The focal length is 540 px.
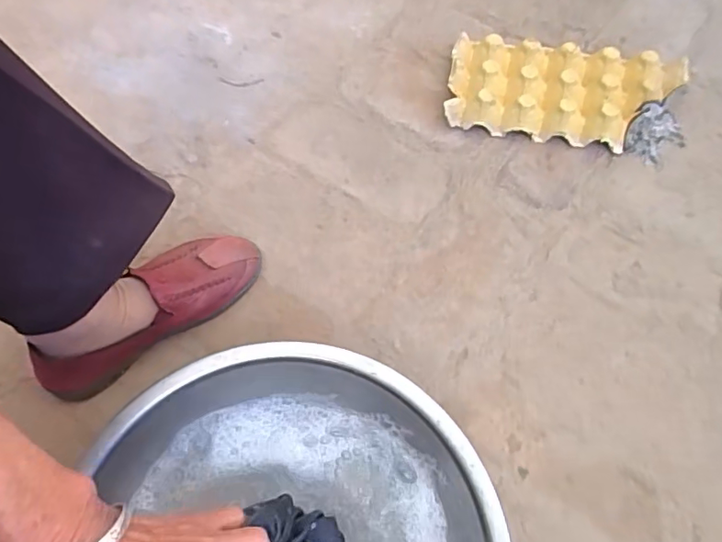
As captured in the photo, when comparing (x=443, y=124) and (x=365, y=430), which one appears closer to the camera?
(x=365, y=430)

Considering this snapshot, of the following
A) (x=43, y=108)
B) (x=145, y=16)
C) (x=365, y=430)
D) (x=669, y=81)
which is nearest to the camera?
(x=43, y=108)

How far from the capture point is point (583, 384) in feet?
1.82

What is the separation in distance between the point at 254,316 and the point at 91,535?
30.6 centimetres

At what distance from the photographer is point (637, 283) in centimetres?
59.4

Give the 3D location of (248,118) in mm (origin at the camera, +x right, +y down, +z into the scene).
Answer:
(-150, -203, 723)

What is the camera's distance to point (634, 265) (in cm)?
60.5

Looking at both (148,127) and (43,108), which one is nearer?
(43,108)

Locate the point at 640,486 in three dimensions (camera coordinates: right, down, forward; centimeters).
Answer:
(26.3, 20.3, 50.9)

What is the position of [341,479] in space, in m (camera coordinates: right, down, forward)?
(-0.018, 0.192, 0.497)

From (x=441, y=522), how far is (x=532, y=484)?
10.0 centimetres

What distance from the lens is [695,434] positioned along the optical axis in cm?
53.0

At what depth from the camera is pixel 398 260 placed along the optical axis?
0.62 metres

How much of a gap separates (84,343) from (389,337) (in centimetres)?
29.7

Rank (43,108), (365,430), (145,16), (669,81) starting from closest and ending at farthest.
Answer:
(43,108), (365,430), (669,81), (145,16)

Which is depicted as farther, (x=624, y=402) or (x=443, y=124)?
(x=443, y=124)

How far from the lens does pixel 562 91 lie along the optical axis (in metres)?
0.68

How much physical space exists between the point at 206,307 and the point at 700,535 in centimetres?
51.5

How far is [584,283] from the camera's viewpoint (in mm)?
598

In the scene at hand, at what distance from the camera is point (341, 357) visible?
46.4 centimetres

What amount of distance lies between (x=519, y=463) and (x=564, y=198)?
315 millimetres

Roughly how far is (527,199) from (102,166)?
1.525 ft

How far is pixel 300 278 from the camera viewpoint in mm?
614
